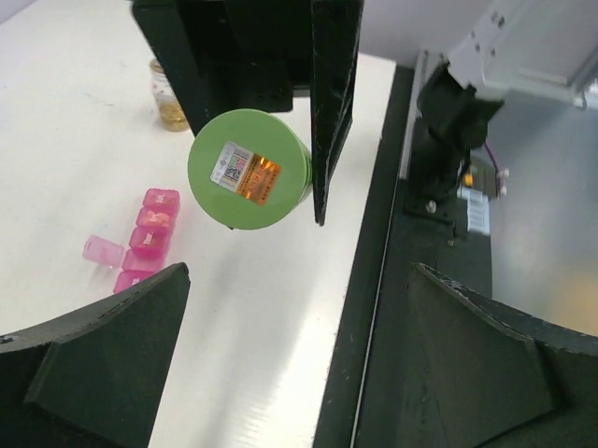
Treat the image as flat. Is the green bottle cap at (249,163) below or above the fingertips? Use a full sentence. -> The green bottle cap at (249,163) appears above the fingertips in the image.
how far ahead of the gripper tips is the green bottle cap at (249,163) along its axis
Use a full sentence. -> Looking down the gripper's axis, the fingertips are behind the green bottle cap at (249,163) by 35 mm.
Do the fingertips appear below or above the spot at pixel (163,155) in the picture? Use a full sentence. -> In the picture, the fingertips are below the spot at pixel (163,155).
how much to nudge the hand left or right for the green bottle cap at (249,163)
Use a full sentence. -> Relative to the jaws, the side-to-side position of the green bottle cap at (249,163) is 19 mm left.
